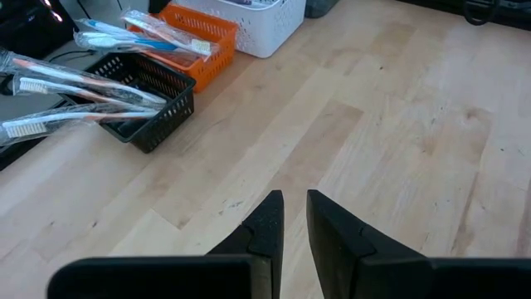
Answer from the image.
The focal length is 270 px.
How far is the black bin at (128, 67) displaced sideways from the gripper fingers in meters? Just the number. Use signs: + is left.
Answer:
0.220
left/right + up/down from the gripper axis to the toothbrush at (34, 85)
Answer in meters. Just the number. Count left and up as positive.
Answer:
(0.295, 0.021)
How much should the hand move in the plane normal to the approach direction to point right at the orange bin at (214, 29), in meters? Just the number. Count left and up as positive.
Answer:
(0.093, 0.092)
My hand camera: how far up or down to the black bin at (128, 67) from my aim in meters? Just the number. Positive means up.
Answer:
0.038
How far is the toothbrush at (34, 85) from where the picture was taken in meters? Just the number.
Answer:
0.324
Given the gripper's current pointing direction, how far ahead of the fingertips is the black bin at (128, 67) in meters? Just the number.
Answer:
0.321
